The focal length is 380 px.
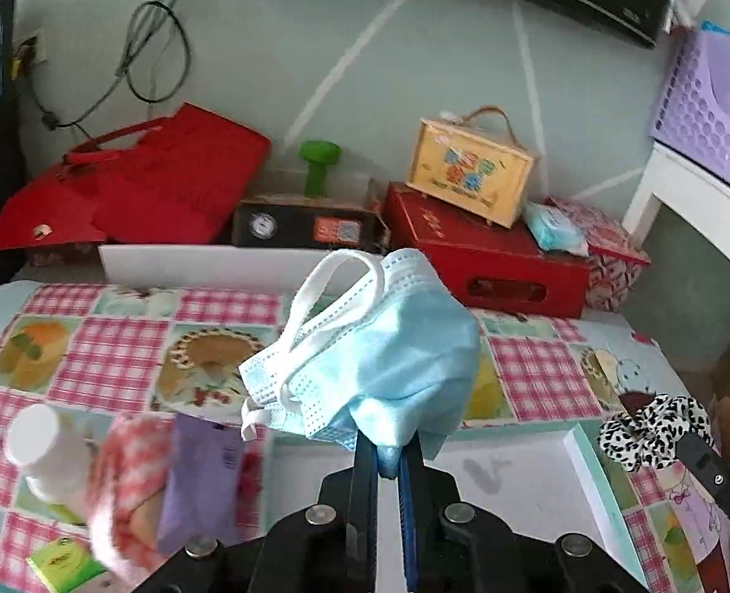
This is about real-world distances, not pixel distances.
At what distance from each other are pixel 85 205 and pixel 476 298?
641mm

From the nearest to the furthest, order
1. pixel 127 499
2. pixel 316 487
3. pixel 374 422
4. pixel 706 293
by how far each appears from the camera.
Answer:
1. pixel 374 422
2. pixel 127 499
3. pixel 316 487
4. pixel 706 293

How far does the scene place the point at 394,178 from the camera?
2.440 feet

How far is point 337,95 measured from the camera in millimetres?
641

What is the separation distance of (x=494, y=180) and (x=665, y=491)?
0.515 meters

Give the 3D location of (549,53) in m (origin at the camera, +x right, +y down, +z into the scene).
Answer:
(0.348, -0.493, 0.574)

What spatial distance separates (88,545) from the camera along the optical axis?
0.621 feet

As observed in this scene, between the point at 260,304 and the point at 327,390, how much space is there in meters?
0.333

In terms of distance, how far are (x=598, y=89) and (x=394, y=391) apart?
83.7cm

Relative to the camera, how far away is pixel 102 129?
0.600m

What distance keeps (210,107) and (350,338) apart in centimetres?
69.9

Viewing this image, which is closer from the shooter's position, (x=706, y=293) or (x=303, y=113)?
(x=303, y=113)

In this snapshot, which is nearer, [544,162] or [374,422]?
[374,422]

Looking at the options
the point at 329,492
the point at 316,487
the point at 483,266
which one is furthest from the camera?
the point at 483,266

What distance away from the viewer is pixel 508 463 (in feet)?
1.004

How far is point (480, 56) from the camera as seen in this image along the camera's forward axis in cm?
59.3

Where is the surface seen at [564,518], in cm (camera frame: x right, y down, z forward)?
(17.8, 19.3, 26.1)

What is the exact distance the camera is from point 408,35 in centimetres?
57.2

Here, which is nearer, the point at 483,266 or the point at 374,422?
the point at 374,422

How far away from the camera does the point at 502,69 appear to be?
1.986 ft

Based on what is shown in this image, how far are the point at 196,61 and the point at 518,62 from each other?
60.4cm

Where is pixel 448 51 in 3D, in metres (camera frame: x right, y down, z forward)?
(0.145, -0.460, 0.590)

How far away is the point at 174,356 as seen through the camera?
0.356 meters
